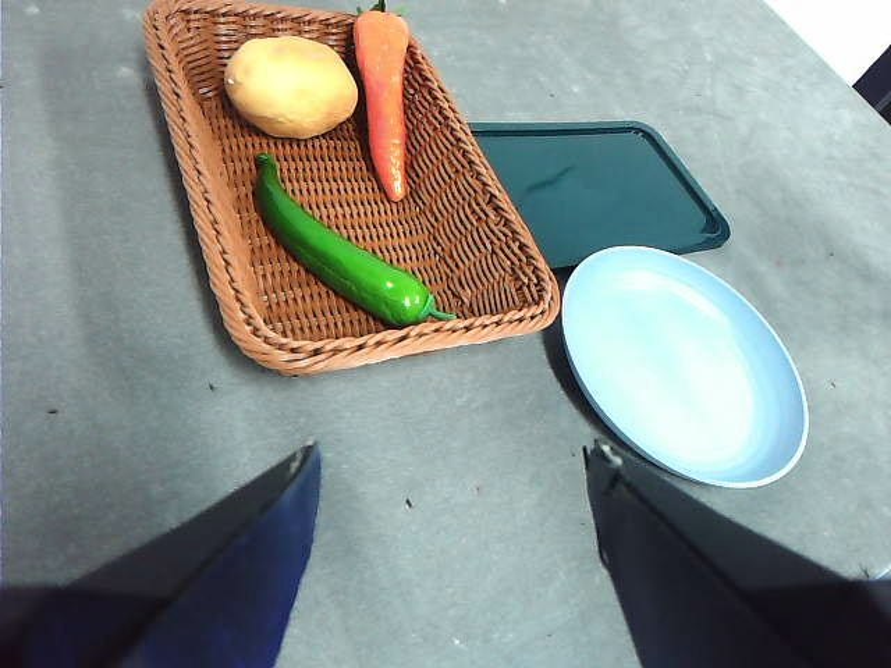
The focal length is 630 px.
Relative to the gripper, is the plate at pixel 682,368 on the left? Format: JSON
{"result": false}
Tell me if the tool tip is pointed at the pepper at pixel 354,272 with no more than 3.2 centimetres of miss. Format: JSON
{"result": false}
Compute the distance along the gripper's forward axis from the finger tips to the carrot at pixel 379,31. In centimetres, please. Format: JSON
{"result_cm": 37.4}
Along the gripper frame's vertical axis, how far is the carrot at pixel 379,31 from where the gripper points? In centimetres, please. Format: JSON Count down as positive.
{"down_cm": -11.5}
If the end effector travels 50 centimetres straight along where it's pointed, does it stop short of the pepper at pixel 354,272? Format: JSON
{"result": false}
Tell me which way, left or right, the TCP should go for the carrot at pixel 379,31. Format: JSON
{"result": "left"}
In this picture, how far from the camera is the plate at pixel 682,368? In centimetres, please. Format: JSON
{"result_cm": 46.7}
